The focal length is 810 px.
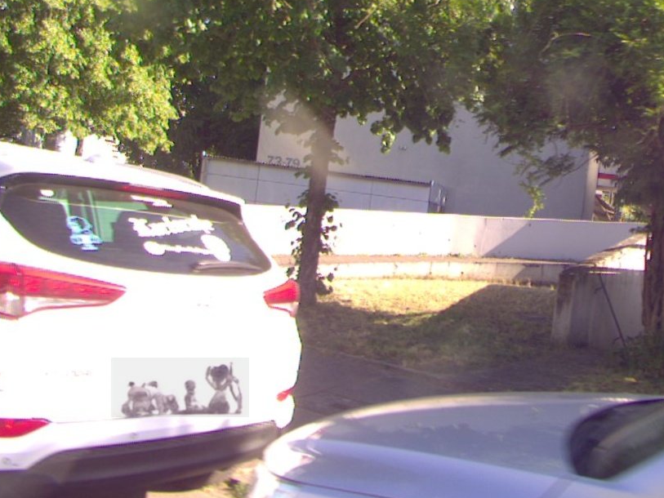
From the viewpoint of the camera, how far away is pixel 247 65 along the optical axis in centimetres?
1023

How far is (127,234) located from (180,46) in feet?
18.9

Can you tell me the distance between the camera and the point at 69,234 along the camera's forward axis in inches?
125

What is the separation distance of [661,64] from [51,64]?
610 inches

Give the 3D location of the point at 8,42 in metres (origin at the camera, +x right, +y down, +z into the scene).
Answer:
(-7.20, -4.56, 20.22)

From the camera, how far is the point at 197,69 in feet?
37.9

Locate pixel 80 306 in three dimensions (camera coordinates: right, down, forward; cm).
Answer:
(-89, 20, 318)

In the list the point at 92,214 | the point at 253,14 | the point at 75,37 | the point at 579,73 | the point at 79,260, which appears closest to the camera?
the point at 79,260

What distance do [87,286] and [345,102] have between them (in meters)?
6.84

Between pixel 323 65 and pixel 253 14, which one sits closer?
pixel 323 65

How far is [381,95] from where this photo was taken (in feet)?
31.4

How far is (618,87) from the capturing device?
24.5 ft

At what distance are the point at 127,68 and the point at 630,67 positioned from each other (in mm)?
15582

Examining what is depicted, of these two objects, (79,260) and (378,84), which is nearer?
(79,260)

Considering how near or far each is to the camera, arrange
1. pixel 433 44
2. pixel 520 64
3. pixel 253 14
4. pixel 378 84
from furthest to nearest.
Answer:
pixel 378 84 > pixel 253 14 > pixel 433 44 > pixel 520 64

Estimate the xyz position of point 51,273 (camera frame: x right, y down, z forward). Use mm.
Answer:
(-974, 86, 3127)

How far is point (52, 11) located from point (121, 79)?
3065mm

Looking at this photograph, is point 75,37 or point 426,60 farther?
point 75,37

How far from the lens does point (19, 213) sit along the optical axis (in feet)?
10.8

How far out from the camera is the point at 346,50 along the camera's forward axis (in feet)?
33.3

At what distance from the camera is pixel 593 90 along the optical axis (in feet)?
24.7

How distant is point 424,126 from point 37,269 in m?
7.64

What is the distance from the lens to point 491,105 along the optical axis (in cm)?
946
